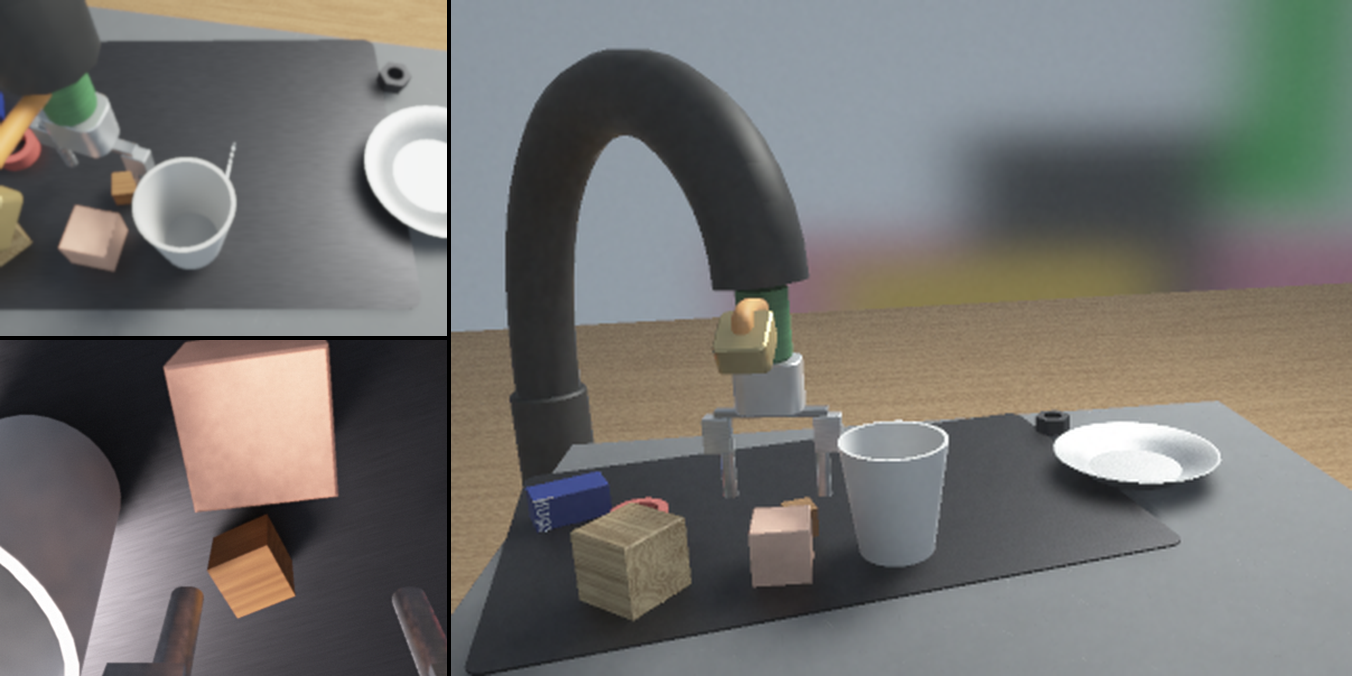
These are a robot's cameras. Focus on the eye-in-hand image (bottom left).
<question>Tell me the distance from the viewpoint to the cube at pixel 251,566.</question>
<answer>18.5 cm.</answer>
<question>If you measured from the camera, would the block at pixel 254,417 or point 307,567 be closer?</question>
<answer>The block at pixel 254,417.</answer>
<question>I want to know how far point 280,605 is from the camera.</question>
<answer>22.2 cm.</answer>
<question>Is the gap between the camera and point 199,394 smaller than 9 cm?</question>
<answer>No.</answer>
<question>Please tell me the depth of point 445,474 as seen from the camera.</question>
<answer>18.9 cm.</answer>
<question>need distance the cube at pixel 251,566 to the block at pixel 254,417</question>
<answer>6.4 cm.</answer>
<question>Check whether the distance from the camera to point 127,427 is below 15 cm.</question>
<answer>No.</answer>
<question>If I'm looking through this camera, how far away is point 370,557?</question>
<answer>20.8 cm.</answer>
